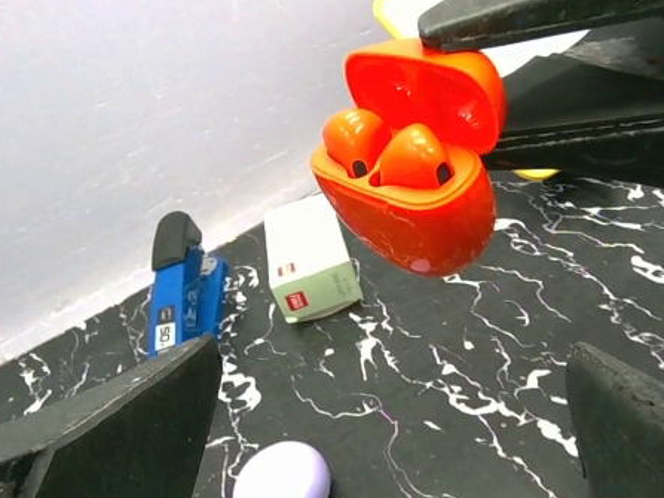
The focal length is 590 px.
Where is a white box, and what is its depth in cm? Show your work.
Location: (312, 277)
Edges: (269, 273), (345, 246)
Apparent size = sqrt((345 - 269)^2 + (273 - 246)^2) = 81 px
True size ≈ 5.4 cm
Distance = focal length * true size / apparent size = 590 * 5.4 / 81 = 39.3 cm
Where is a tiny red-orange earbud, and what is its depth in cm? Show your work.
Location: (355, 136)
Edges: (335, 159), (378, 116)
Apparent size = sqrt((378 - 335)^2 + (159 - 116)^2) = 61 px
True size ≈ 1.4 cm
Distance = focal length * true size / apparent size = 590 * 1.4 / 61 = 13.5 cm
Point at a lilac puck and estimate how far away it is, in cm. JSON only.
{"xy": [282, 485], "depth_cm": 28.0}
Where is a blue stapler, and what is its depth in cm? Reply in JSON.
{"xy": [187, 296], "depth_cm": 40.7}
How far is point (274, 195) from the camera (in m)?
0.566
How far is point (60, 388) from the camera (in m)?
0.419
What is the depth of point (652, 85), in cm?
13.9
